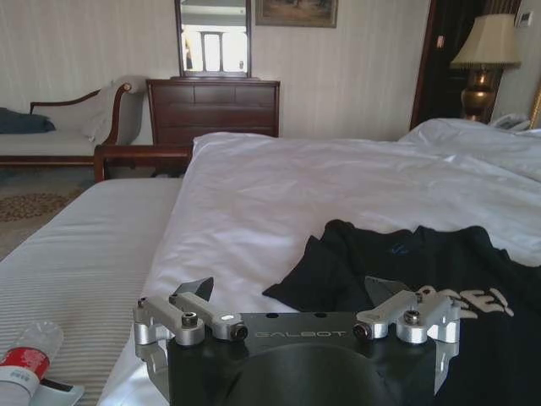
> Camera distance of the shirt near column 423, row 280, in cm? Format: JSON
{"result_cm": 50.2}
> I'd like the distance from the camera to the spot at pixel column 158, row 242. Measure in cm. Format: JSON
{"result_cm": 96.6}
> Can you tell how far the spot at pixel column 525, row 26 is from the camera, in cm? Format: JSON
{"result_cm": 224.3}
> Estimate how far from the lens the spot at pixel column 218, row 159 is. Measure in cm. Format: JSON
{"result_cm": 119.4}
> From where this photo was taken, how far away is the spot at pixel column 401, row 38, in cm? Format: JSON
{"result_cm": 338.4}
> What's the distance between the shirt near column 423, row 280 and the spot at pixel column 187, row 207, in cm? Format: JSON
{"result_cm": 51.7}
